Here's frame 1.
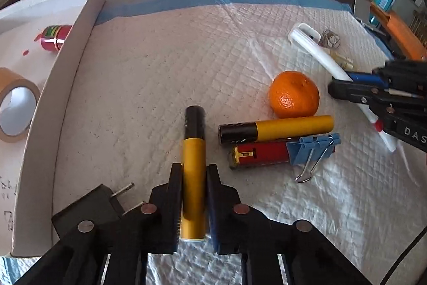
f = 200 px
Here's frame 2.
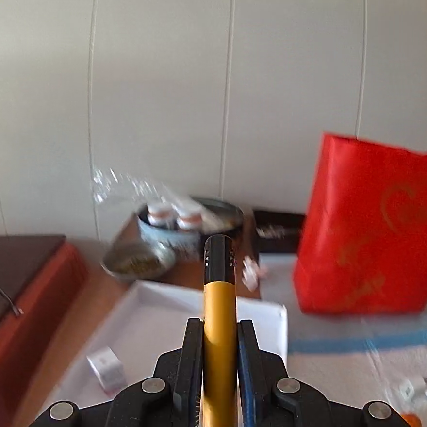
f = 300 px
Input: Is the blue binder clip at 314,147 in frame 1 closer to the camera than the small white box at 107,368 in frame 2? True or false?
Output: true
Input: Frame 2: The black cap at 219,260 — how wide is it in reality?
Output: 0.013 meters
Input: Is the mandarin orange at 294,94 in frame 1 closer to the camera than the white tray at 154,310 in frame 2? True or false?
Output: true
